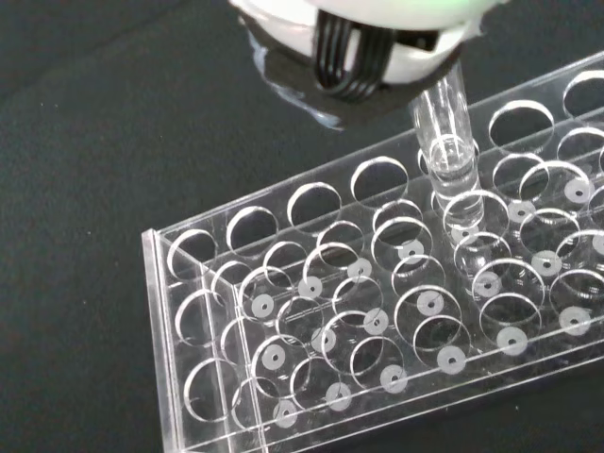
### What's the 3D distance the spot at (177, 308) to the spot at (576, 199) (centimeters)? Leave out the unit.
16.5

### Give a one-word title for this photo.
Laboratory

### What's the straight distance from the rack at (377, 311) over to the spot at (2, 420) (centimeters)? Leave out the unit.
19.2

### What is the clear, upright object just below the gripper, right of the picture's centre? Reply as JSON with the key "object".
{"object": "test tube"}

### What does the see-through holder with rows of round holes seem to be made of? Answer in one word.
Plastic

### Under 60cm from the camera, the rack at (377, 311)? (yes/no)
yes

